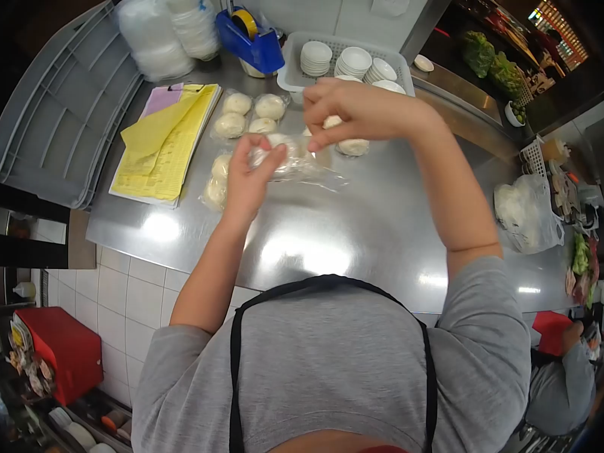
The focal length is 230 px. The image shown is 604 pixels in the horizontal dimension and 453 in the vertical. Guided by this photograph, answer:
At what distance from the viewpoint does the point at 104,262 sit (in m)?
1.206

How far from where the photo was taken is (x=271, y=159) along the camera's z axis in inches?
10.84

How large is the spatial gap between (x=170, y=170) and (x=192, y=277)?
285 millimetres

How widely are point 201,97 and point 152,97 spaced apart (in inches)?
6.19

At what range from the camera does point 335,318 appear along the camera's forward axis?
0.218 metres

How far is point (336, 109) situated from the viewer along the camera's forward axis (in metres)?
0.196

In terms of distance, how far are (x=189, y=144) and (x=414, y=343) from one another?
53.7cm

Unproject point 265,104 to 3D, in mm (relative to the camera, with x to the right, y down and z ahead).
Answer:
(-77, -267, 452)

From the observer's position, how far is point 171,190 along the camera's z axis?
1.443 feet

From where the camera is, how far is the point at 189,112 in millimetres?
480

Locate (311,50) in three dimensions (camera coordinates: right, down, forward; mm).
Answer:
(28, -429, 447)

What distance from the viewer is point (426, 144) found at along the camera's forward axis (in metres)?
0.179

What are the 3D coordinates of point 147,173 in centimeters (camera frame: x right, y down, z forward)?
(-36.0, -12.6, 44.5)

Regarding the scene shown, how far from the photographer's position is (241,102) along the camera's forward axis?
1.483ft

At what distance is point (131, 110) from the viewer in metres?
0.492
